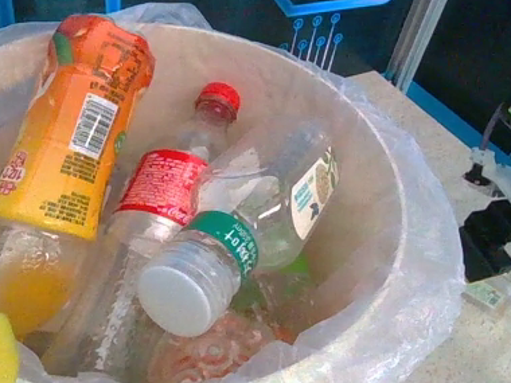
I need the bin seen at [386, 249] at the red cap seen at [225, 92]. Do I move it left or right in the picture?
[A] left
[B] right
[A] left
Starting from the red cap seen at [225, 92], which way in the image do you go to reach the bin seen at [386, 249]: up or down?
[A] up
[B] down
[B] down
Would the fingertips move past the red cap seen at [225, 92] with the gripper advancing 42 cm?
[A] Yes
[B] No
[A] Yes
